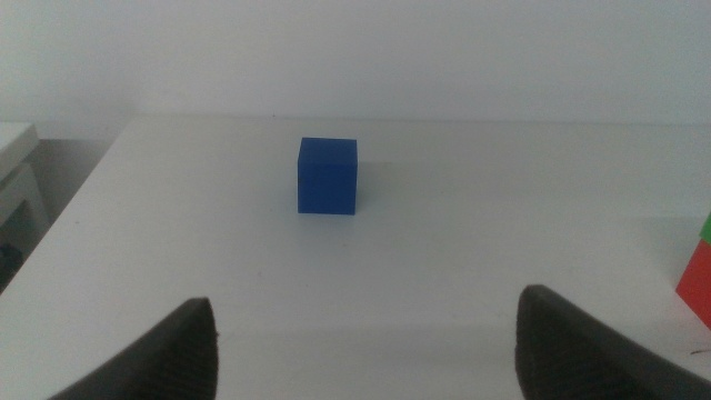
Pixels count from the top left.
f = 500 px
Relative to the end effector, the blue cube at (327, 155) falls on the left.
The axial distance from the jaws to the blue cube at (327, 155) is 31 cm.
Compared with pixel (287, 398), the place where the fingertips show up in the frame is higher.
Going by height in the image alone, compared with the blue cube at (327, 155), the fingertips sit lower.
